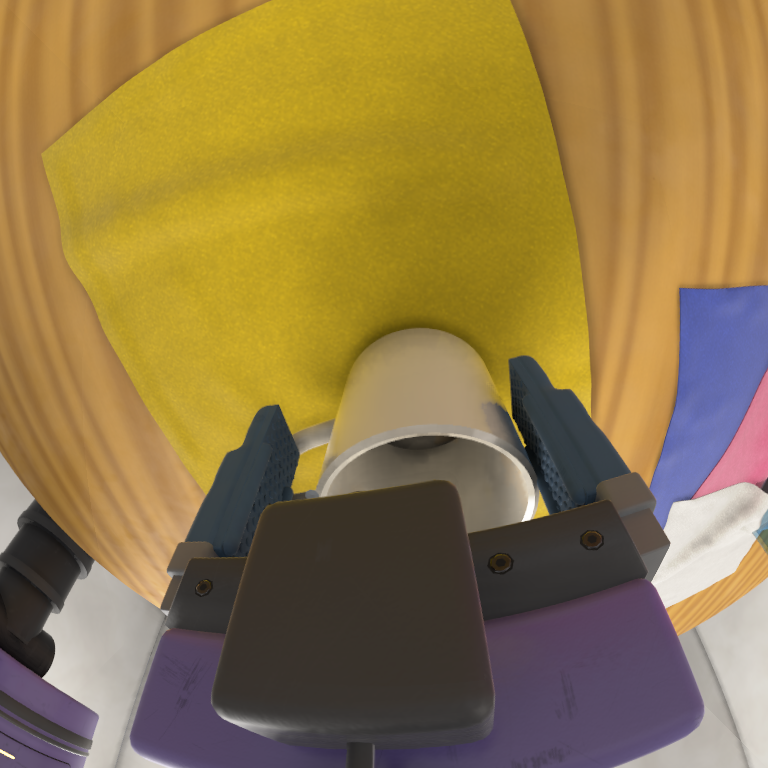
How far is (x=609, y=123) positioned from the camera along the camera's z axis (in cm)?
13.5

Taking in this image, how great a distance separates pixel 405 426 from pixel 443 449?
10.5 centimetres

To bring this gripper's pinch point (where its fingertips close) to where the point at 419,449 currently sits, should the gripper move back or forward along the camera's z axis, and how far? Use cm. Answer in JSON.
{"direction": "forward", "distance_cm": 5.6}

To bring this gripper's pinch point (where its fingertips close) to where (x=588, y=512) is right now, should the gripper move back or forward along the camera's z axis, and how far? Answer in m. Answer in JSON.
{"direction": "back", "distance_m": 0.093}

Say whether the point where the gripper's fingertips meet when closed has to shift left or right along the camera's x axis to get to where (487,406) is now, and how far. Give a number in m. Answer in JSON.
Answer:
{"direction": "right", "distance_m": 0.029}

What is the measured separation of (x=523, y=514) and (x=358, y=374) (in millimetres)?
88

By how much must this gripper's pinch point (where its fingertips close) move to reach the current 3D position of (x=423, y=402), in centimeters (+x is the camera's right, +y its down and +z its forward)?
(0.7, -0.5, -3.8)

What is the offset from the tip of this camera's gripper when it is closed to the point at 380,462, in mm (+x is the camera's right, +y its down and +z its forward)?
(-7, 30, 39)

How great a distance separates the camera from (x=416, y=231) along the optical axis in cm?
16.4

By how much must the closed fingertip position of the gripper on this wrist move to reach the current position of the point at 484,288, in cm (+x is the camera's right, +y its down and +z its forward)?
(4.3, -5.7, 1.8)

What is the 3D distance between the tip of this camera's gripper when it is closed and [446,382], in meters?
0.032

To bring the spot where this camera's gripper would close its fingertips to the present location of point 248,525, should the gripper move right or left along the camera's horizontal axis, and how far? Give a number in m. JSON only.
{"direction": "left", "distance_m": 0.047}

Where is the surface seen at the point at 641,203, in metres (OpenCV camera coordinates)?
(0.134, -0.094, 0.154)

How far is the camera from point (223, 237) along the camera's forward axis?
0.536 ft

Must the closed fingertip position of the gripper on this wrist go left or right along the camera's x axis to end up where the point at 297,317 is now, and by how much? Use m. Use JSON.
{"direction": "left", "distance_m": 0.048}

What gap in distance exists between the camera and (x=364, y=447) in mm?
113

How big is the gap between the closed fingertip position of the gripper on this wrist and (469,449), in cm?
5.8

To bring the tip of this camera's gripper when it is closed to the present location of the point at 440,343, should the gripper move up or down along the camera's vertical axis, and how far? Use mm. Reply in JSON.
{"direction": "up", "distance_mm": 28}

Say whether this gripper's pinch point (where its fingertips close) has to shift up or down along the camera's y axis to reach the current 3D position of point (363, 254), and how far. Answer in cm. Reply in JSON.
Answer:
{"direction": "up", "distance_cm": 7.0}
